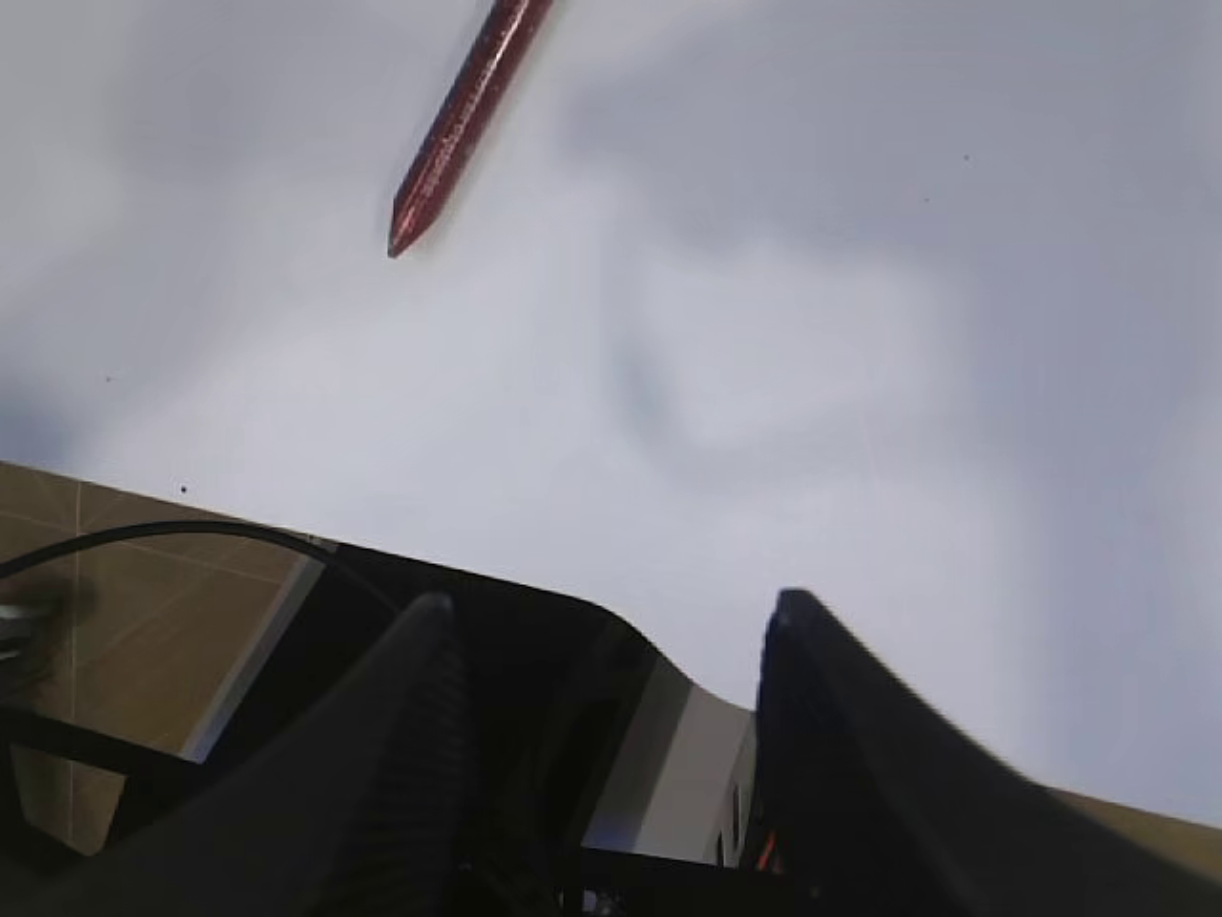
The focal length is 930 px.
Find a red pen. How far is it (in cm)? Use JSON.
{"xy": [506, 33], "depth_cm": 27.9}
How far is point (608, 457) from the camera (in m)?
0.31
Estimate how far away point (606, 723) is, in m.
0.69
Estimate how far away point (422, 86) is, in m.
0.30
